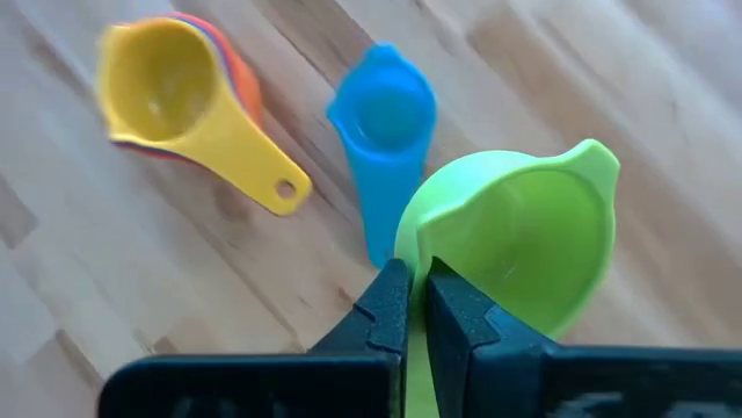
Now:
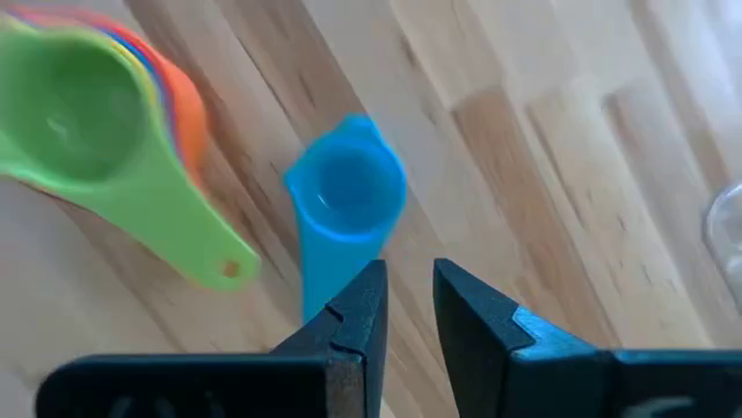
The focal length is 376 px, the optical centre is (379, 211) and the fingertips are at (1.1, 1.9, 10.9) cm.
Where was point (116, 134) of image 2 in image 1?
[193, 101]
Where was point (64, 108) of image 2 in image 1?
[155, 89]
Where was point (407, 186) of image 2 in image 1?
[437, 103]
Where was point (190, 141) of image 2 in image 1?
[248, 98]
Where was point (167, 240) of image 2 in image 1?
[235, 170]
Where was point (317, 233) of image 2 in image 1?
[364, 160]
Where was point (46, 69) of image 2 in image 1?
[140, 56]
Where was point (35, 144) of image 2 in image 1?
[138, 122]
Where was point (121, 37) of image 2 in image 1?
[187, 19]
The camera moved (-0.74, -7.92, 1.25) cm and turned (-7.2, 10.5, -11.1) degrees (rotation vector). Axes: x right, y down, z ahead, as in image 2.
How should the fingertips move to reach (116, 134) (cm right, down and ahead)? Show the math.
In image 1: (193, 101)
Lens distortion: small
Corrected for the turn = (193, 101) rotated by (7.2, -10.5, 11.1) degrees = (119, -17)
Disparity in y = -17 - 134 = -151 px
Pixels from centre = -17 - 211 = -228 px
Depth = (focal length · move down - pixels from centre · move ahead) / disparity = (376 · (-7.92) - (-228) · 1.25) / (-151) = (-2977.92 - (-285)) / (-151) = -2692.92 / (-151) = 17.8 cm
Right of the camera ≈ -12.6 cm
Down from the camera ≈ -3.7 cm
Offset = (right, down, depth) - fingertips = (-12.6, -3.7, 17.8) - (1.1, 1.9, 10.9) = (-13.7, -5.6, 6.9) cm
Would closing now pinch that exact spot? no
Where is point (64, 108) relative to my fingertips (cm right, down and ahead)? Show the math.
In image 1: (155, 89)
Lens distortion: small
Corrected for the turn = (155, 89) rotated by (7.2, -10.5, 11.1) degrees = (71, -46)
Disparity in y = -46 - 108 = -154 px
Pixels from centre = -46 - 211 = -257 px
Depth = (focal length · move down - pixels from centre · move ahead) / disparity = (376 · (-7.92) - (-257) · 1.25) / (-154) = (-2977.92 - (-321.25)) / (-154) = -2656.67 / (-154) = 17.3 cm
Right of the camera ≈ -14.8 cm
Down from the camera ≈ -4.8 cm
Offset = (right, down, depth) - fingertips = (-14.8, -4.8, 17.3) - (1.1, 1.9, 10.9) = (-15.9, -6.7, 6.4) cm
Would closing now pinch that exact spot? no
